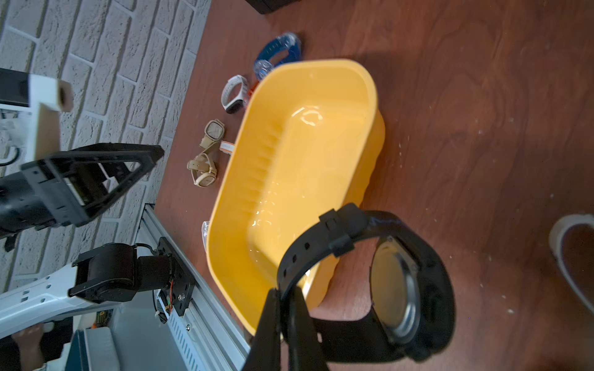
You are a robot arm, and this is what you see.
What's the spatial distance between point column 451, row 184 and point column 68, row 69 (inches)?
30.2 inches
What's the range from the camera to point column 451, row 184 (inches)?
6.4 inches
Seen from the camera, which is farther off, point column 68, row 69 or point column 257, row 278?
point column 68, row 69
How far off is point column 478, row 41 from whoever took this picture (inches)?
6.6 inches
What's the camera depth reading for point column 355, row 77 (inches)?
7.5 inches
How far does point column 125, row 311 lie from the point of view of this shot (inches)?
22.9 inches
